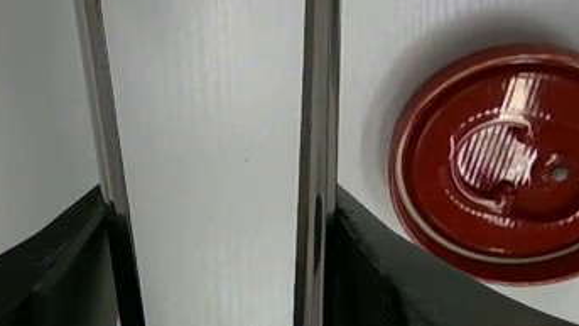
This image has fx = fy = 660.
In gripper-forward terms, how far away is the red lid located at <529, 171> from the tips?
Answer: about 9.4 centimeters
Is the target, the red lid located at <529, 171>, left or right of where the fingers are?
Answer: right
